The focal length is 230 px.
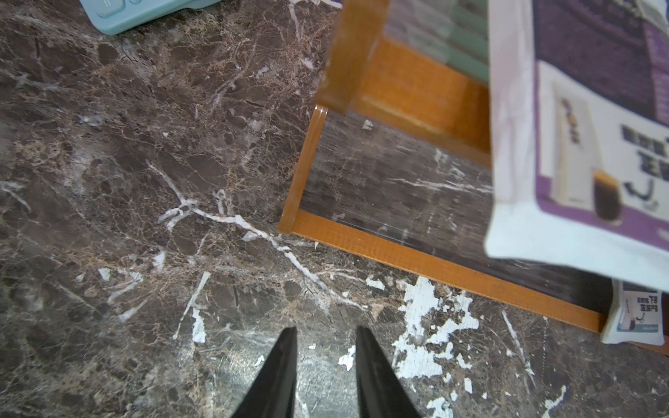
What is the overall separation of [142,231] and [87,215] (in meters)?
0.042

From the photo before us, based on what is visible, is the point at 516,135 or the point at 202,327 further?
the point at 202,327

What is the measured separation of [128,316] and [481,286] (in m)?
0.311

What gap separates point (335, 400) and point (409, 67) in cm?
24.8

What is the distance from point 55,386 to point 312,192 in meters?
0.240

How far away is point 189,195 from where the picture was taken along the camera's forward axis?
0.203m

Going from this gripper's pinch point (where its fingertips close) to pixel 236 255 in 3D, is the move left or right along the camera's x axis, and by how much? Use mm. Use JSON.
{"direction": "left", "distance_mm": 80}

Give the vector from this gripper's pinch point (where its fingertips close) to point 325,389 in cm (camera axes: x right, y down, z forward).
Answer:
(-0.1, 10.3, 11.6)

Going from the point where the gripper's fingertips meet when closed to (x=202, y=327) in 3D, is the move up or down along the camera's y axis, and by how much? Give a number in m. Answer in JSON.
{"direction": "down", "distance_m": 0.044}

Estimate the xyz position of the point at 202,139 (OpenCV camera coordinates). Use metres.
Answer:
(-0.111, -0.058, 0.209)

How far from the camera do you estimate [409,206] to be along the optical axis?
242mm

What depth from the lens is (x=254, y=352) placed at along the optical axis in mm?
203

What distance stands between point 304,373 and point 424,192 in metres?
0.201

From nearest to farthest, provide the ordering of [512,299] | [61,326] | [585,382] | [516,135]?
[516,135]
[61,326]
[512,299]
[585,382]

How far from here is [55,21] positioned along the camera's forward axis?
0.194 metres

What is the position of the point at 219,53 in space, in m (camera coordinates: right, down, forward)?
(-0.100, -0.135, 0.218)

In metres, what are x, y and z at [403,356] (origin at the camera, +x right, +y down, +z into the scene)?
(0.075, 0.135, 0.228)

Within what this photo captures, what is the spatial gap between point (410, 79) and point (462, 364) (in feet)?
0.905

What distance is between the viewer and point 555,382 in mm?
259

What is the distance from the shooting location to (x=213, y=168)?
20.9cm

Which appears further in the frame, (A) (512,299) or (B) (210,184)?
(A) (512,299)

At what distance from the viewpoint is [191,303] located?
19.7cm

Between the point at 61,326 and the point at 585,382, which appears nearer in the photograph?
the point at 61,326

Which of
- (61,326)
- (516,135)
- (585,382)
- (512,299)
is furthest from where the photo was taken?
(585,382)

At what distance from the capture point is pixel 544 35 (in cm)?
6.9

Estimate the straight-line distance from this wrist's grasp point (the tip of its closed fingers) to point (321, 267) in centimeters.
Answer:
12.5

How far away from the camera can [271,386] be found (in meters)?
0.065
